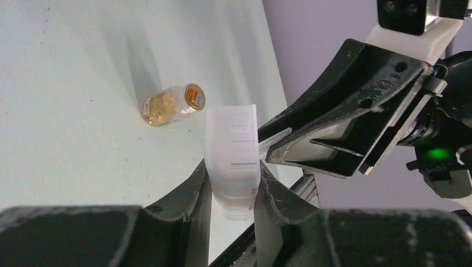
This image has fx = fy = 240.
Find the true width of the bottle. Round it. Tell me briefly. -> The bottle: about 0.05 meters.
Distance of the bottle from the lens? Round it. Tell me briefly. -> Approximately 0.33 meters.
